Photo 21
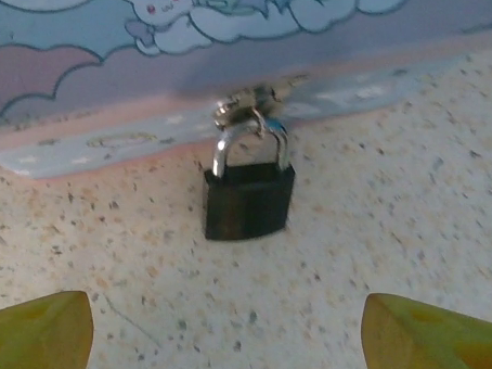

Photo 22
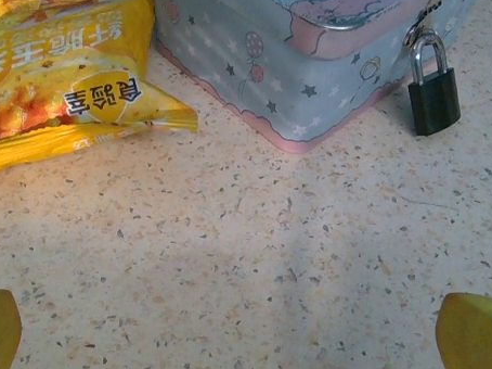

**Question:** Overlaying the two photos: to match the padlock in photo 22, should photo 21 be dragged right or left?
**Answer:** right

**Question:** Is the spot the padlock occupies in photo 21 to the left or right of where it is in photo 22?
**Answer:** left

